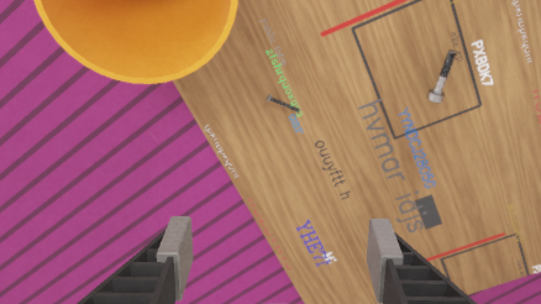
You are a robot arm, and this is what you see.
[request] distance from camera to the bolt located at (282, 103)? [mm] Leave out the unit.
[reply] 399
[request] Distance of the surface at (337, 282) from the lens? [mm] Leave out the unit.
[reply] 497
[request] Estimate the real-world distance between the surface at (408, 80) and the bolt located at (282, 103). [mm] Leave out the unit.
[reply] 91
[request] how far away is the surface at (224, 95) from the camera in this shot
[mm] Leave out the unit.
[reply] 399
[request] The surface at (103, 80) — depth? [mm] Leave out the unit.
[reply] 393
